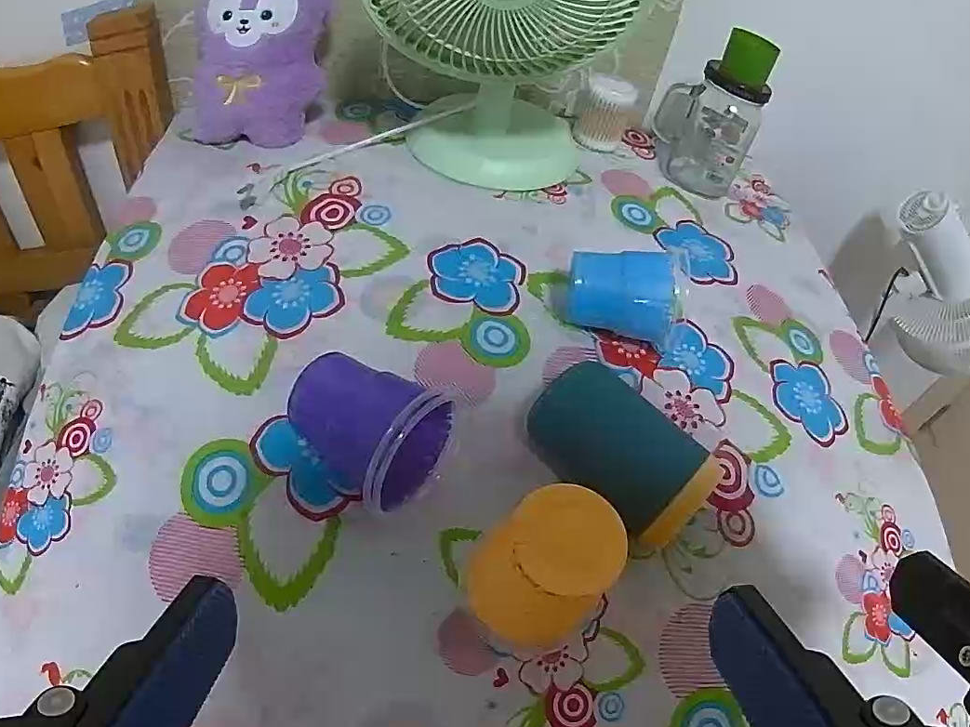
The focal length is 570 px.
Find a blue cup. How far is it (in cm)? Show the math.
Pixel: (631, 295)
Edge pixels: (619, 334), (632, 251)
Apparent size = sqrt((632 - 619)^2 + (334 - 251)^2) = 84 px
Real size ≈ 5.9 cm
Depth = focal length * real size / apparent size = 570 * 5.9 / 84 = 40.0 cm
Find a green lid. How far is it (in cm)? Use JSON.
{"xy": [750, 56], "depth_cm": 41.9}
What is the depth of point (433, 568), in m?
0.304
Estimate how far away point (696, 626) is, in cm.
30.2
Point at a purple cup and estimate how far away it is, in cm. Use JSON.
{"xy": [378, 429], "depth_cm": 27.1}
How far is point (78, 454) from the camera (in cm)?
30.5
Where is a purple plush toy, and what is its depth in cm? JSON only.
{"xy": [259, 76], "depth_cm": 43.7}
